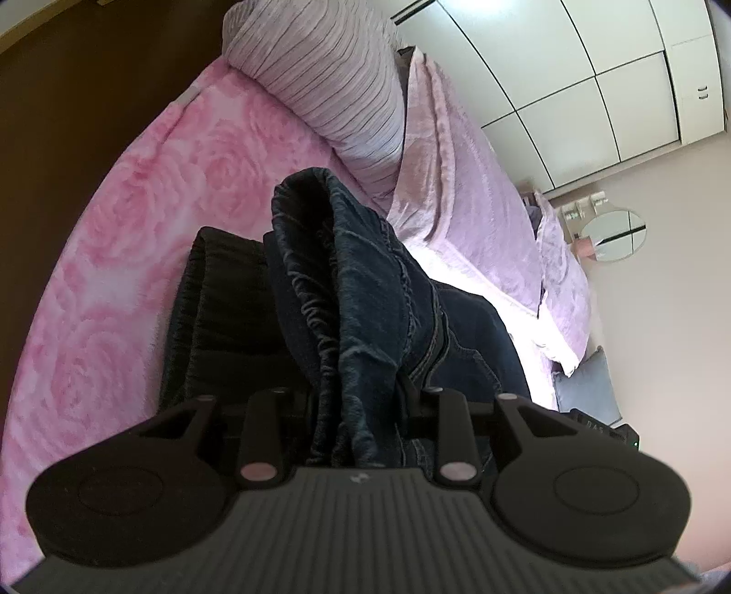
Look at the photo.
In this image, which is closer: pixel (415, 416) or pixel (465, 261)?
Pixel (415, 416).
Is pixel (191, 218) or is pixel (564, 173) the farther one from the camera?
Pixel (564, 173).
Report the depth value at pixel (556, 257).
98.0 cm.
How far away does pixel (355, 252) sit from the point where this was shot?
12.8 cm.
